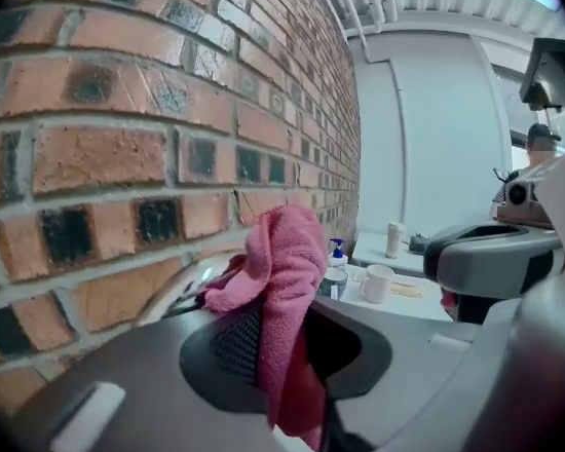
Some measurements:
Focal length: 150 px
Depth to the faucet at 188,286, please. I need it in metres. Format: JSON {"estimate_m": 0.084}
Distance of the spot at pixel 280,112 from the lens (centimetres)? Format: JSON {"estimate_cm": 23.7}
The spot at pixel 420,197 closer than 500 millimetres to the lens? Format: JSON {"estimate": false}
